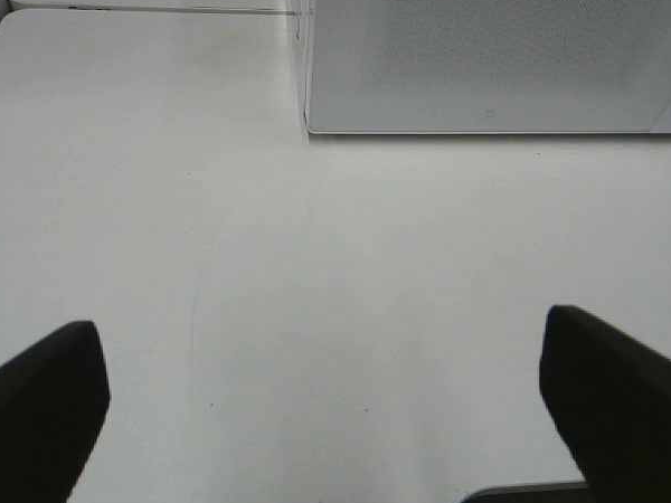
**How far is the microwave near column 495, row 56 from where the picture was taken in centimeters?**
approximately 48.7 cm

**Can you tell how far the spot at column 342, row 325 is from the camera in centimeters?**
approximately 41.9 cm

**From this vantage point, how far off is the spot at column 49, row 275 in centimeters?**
approximately 43.1 cm

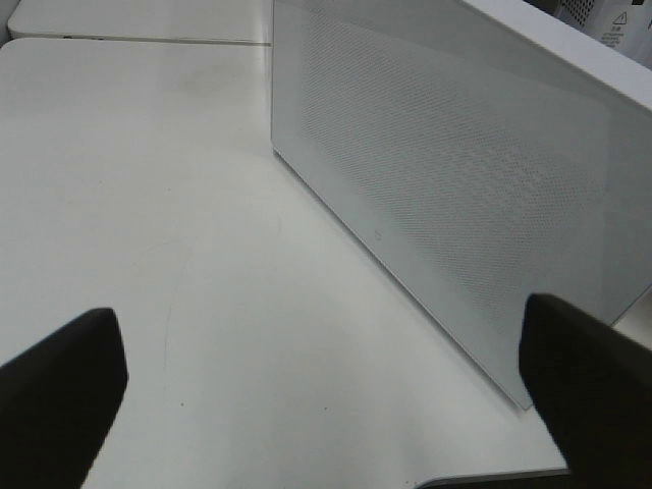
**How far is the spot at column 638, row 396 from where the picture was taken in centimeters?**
approximately 8.2 cm

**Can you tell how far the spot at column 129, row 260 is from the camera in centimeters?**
approximately 45.4 cm

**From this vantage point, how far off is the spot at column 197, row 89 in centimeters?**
approximately 63.4 cm

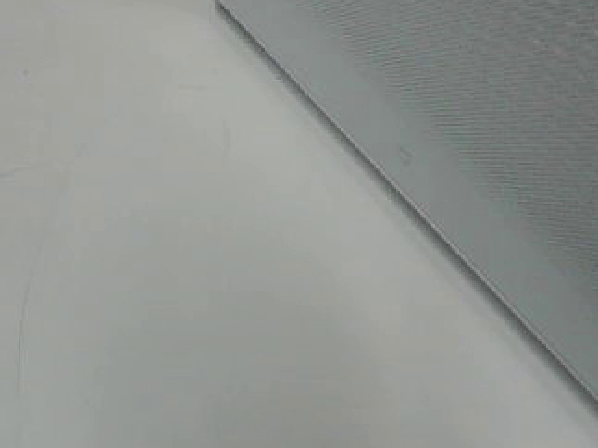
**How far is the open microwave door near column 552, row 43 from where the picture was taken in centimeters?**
approximately 32.2 cm

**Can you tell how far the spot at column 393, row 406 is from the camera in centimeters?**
approximately 41.0 cm

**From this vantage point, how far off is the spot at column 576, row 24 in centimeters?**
approximately 30.8 cm

